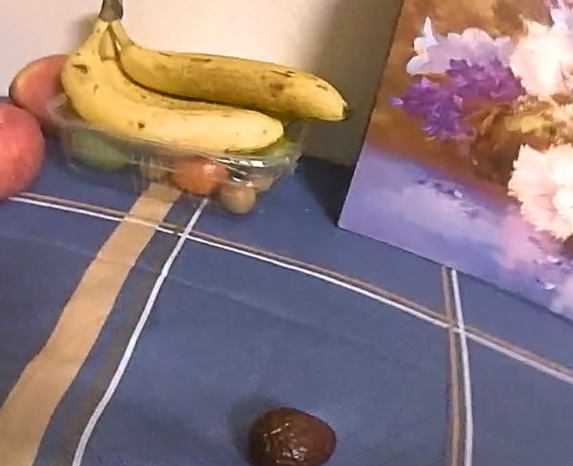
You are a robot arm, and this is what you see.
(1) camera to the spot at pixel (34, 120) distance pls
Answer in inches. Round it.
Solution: Approximately 14 inches.
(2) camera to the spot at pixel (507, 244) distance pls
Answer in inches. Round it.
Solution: Approximately 15 inches.
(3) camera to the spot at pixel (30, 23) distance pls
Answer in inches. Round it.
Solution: Approximately 16 inches.
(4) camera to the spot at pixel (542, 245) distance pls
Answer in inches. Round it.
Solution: Approximately 15 inches.
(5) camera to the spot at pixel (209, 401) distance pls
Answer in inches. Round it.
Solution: Approximately 10 inches.
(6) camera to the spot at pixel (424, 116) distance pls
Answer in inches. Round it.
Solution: Approximately 14 inches.
